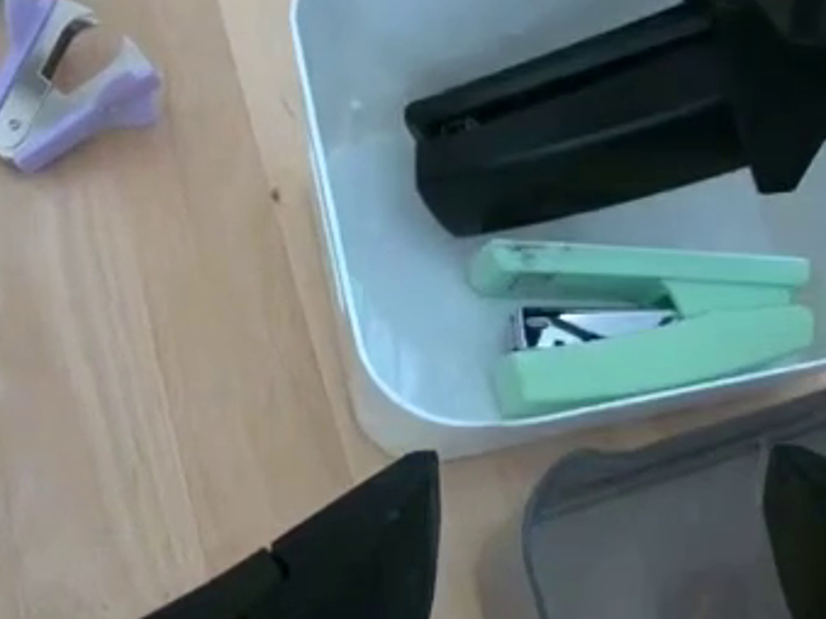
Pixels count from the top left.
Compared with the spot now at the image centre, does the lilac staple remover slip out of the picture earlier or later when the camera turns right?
Earlier

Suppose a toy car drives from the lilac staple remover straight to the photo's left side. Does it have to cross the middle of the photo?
No

